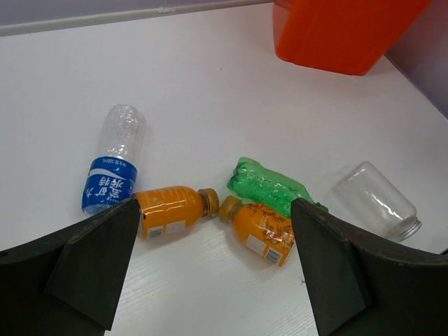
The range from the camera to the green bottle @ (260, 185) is 410 millimeters.
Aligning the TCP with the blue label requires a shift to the left.
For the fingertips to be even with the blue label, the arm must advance 135 millimeters.
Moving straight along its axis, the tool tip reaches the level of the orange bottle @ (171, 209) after 100 millimeters.
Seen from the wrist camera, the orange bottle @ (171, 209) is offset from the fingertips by 62 millimeters to the left.
